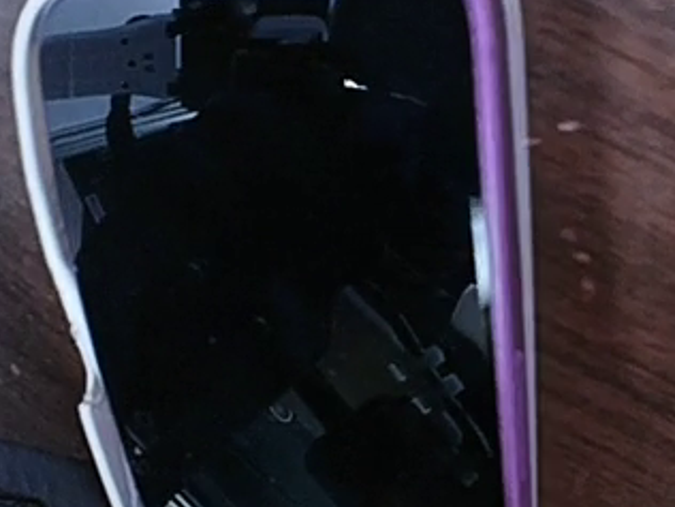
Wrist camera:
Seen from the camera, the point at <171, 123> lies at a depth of 0.10 m.
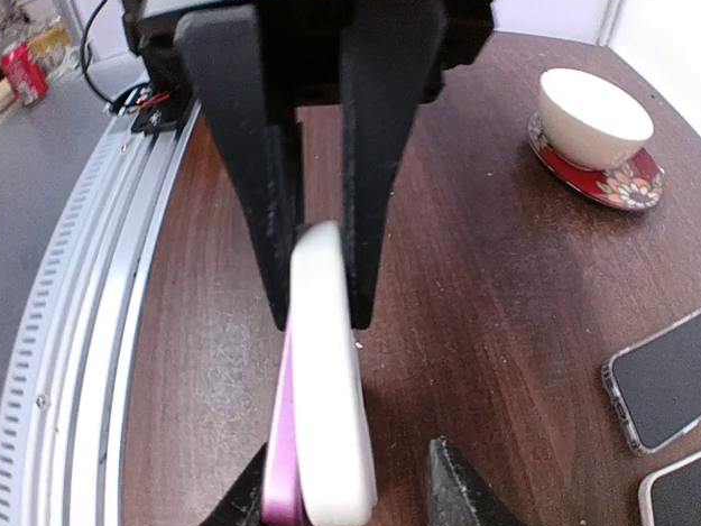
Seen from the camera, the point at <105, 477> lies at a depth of 0.18 m.
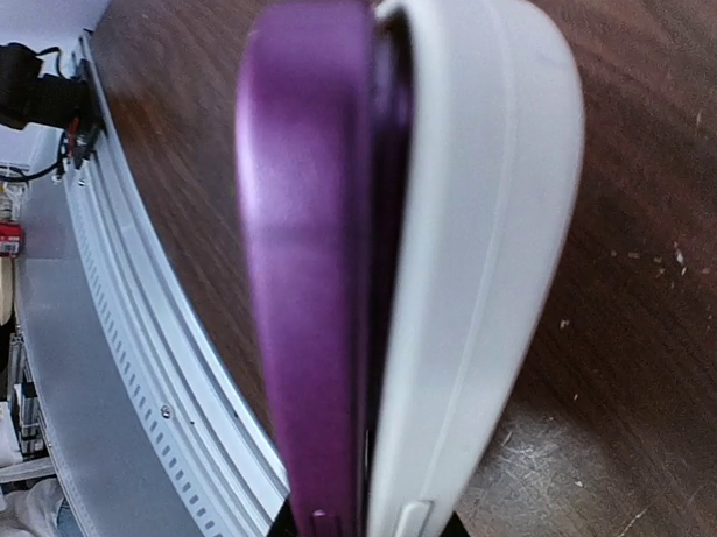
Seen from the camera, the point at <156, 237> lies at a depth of 0.26 m.
